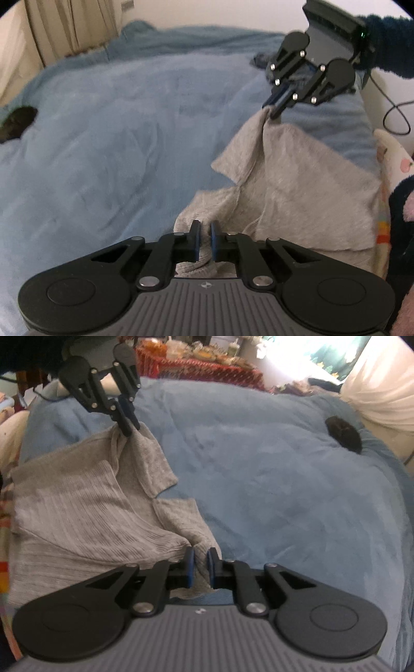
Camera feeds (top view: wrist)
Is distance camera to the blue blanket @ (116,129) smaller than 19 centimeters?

Nope

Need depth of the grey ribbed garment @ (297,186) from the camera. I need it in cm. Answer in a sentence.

The range from the camera to the grey ribbed garment @ (297,186) is 20.9 centimeters.

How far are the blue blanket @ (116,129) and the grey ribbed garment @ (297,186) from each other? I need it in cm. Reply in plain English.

Straight-line distance, the blue blanket @ (116,129) to the grey ribbed garment @ (297,186): 34.0 centimeters.

